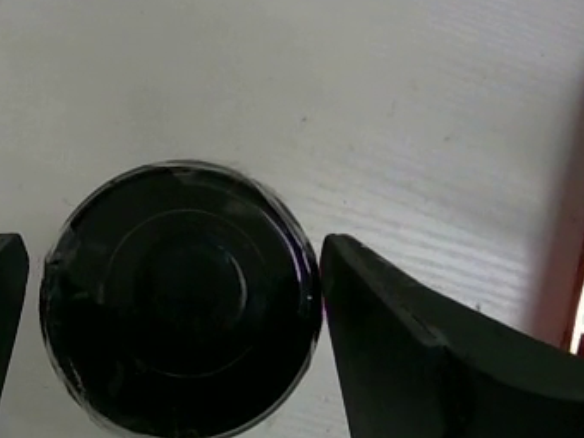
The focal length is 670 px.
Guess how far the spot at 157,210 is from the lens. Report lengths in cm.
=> 13.2 centimetres.
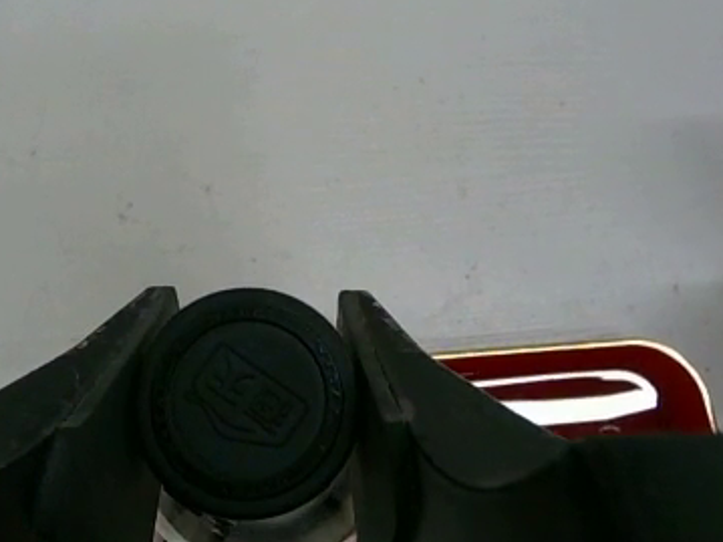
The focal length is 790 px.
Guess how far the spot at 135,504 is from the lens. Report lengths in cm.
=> 11.1 centimetres.
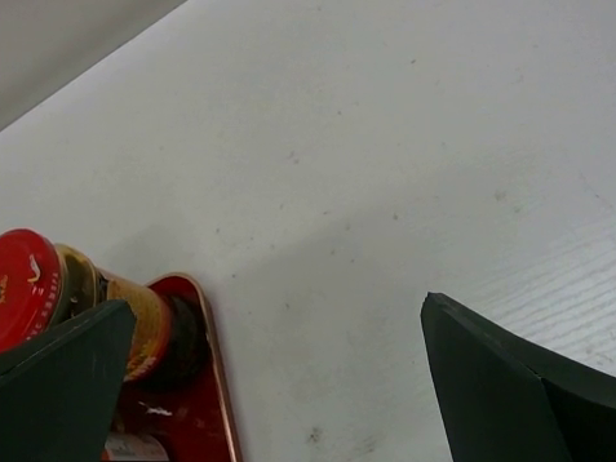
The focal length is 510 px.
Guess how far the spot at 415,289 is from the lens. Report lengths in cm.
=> 29.3 centimetres.
